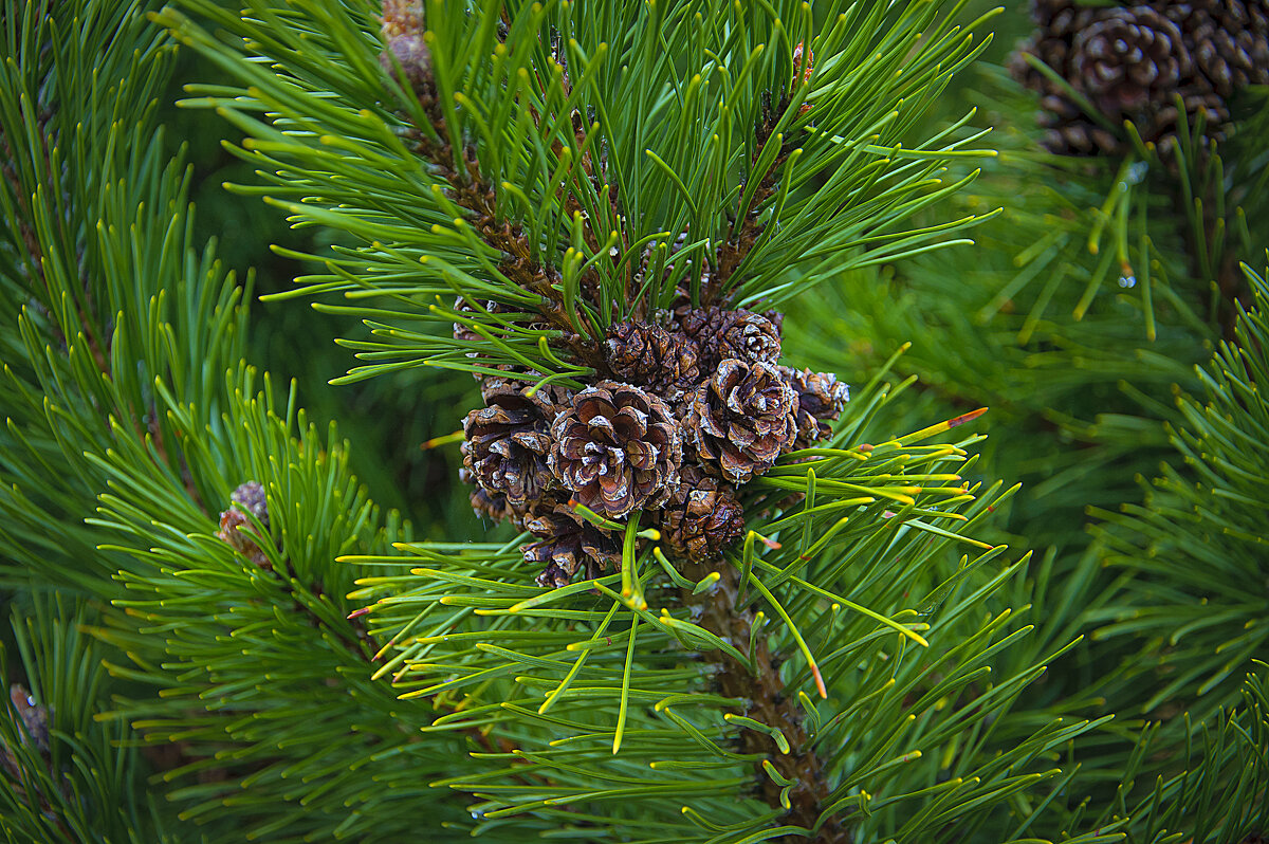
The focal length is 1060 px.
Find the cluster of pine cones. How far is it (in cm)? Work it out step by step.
Location: (645, 439)
Endpoints: (474, 503), (827, 374)
Apparent size = sqrt((827 - 474)^2 + (503 - 374)^2) = 376 px
Real size: about 9.9 cm
Depth = focal length * real size / apparent size = 1060 * 9.9 / 376 = 27.9 cm
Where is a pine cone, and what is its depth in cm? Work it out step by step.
Location: (617, 450)
Endpoints: (572, 400), (665, 499)
Apparent size = sqrt((665 - 572)^2 + (499 - 400)^2) = 136 px
Real size: about 3.4 cm
Depth = focal length * real size / apparent size = 1060 * 3.4 / 136 = 26.5 cm
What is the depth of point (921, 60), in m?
0.274
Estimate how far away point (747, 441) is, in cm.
27.3
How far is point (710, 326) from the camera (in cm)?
29.1
